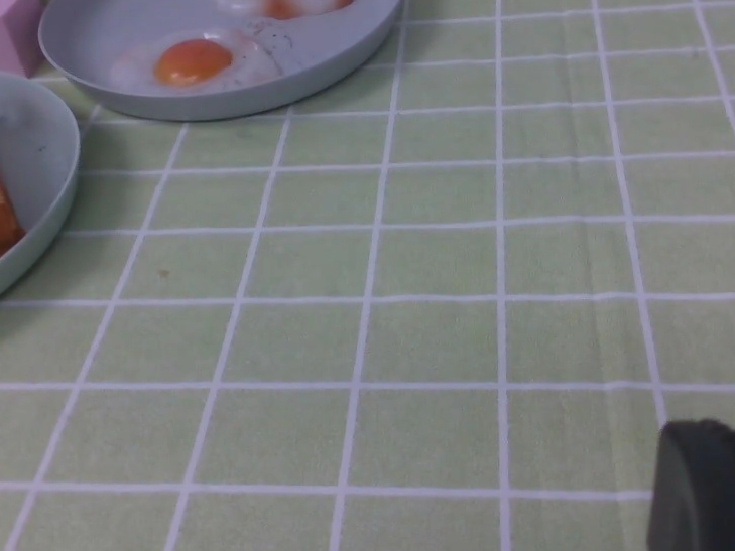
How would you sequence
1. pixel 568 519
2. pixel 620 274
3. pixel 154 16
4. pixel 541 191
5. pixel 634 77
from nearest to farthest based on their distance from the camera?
pixel 568 519 < pixel 620 274 < pixel 541 191 < pixel 634 77 < pixel 154 16

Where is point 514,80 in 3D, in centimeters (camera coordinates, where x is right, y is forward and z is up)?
(6.8, 42.0, 9.0)

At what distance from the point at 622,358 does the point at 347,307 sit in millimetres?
97

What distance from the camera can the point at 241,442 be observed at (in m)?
0.29

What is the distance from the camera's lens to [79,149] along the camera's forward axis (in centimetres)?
38.6

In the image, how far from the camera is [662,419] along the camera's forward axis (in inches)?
10.98

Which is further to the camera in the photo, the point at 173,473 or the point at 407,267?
the point at 407,267

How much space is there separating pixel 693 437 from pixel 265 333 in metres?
0.23

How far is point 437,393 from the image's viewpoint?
29.6 centimetres

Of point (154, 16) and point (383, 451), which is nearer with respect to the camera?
point (383, 451)

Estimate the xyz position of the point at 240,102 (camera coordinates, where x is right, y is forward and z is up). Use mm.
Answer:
(-57, 413, 79)

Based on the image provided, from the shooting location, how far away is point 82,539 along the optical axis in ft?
0.90

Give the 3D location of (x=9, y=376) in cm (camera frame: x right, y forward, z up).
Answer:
(-12.6, 32.5, -3.6)

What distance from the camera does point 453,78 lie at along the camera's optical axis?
428 millimetres

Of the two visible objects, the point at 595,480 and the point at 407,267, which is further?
the point at 407,267

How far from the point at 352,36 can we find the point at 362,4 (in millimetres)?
33

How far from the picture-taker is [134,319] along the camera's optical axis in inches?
13.30

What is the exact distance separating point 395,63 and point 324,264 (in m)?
0.14

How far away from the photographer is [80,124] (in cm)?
43.7

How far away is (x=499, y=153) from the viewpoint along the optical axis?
382 millimetres

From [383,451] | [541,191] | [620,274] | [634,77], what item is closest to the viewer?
[383,451]

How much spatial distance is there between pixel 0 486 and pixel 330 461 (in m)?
0.10
